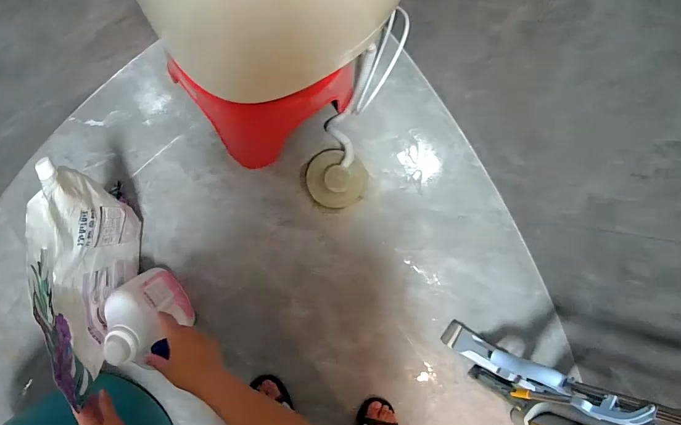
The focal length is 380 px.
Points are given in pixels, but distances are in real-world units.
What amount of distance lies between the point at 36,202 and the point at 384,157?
66.3 centimetres

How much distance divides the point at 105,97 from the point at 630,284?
1.190 meters

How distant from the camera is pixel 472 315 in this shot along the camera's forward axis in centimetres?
88.0

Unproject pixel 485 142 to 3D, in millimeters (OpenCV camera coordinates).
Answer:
(321, -165, 802)

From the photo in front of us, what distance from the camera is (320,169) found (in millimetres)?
777

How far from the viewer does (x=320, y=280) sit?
0.813 meters

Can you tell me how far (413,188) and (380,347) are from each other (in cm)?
37.5

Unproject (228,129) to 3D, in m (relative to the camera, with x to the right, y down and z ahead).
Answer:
(-0.188, -0.147, 0.622)

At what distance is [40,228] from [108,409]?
24.4cm

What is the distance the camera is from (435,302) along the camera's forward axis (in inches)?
33.92

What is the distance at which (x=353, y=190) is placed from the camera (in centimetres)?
80.1

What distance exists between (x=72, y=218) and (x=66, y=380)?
0.220 meters

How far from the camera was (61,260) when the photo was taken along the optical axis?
0.409 metres

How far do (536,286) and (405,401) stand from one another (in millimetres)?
460

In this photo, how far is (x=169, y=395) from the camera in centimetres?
74.7

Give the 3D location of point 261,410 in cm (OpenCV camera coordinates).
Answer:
(-8.0, 19.8, 33.9)

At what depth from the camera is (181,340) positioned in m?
0.441

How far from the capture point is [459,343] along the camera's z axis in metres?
0.822
